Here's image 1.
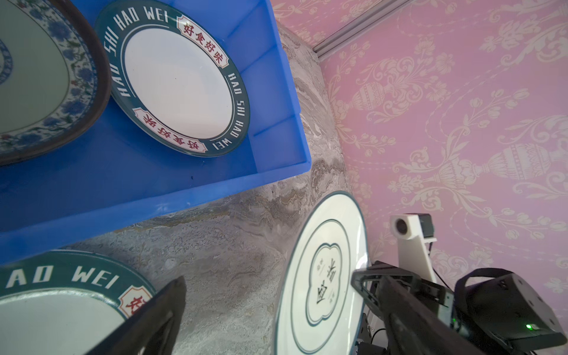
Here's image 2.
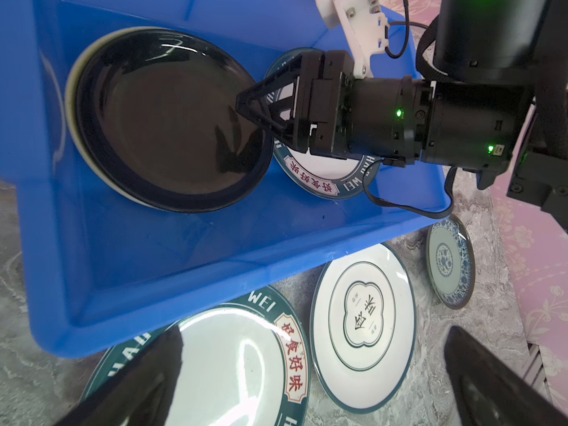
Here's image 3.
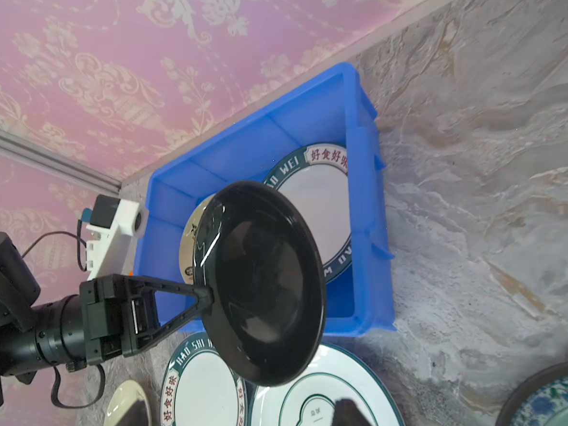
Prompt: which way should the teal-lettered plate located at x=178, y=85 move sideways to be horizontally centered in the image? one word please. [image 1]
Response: right

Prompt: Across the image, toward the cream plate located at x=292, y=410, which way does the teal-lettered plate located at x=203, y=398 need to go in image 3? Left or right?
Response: right

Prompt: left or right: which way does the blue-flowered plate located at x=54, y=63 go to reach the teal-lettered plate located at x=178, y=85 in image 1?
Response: right

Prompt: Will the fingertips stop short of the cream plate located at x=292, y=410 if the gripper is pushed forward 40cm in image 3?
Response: no

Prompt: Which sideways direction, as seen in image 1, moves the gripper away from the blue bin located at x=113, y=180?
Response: right

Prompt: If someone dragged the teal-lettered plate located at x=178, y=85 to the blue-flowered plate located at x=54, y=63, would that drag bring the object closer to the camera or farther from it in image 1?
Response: closer

